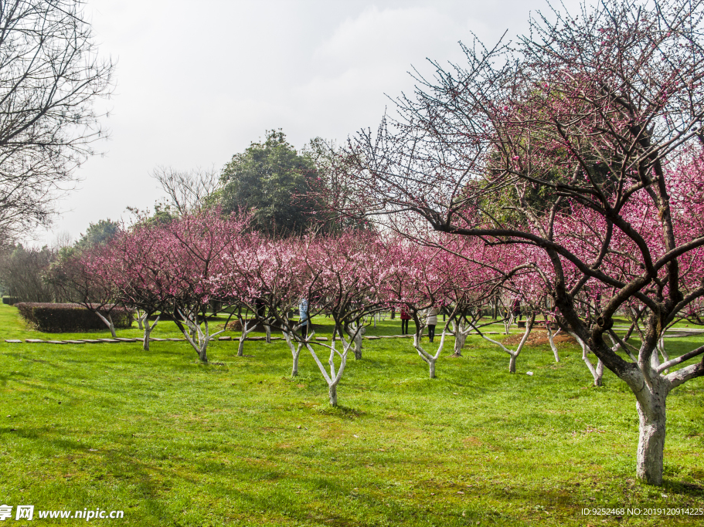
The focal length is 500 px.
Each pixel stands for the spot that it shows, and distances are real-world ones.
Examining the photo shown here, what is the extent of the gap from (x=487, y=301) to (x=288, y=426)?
5.54m

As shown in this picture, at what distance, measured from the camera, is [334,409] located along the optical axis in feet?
33.1

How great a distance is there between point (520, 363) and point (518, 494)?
33.4ft

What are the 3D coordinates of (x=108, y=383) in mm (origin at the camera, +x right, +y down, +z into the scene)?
(-5518, 2733, 11400)

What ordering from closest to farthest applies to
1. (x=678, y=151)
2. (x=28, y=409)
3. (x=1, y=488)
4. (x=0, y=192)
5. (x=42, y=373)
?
(x=1, y=488) → (x=678, y=151) → (x=28, y=409) → (x=42, y=373) → (x=0, y=192)

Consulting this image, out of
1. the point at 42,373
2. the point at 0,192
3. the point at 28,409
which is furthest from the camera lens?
the point at 0,192

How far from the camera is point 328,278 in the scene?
47.7 feet

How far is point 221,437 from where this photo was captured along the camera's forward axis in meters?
7.98

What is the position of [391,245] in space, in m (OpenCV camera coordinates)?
(1.26, -0.57, 15.90)

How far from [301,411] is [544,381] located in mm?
6658

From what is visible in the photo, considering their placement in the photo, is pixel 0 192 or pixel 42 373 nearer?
pixel 42 373

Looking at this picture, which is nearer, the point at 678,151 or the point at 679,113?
the point at 679,113

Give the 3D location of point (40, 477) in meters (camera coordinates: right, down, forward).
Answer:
(-3.46, 2.38, 5.59)

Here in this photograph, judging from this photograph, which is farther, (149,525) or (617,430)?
(617,430)

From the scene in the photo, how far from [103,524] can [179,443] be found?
2.77 metres

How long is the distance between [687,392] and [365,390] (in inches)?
281

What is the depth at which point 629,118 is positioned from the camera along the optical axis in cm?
462

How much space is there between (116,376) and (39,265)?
3390 cm

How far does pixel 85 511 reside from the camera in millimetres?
4937

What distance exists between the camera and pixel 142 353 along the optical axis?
16.1 meters

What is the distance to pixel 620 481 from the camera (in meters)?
5.81

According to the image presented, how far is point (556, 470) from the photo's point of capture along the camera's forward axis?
6551 mm

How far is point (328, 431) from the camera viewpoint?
872 cm
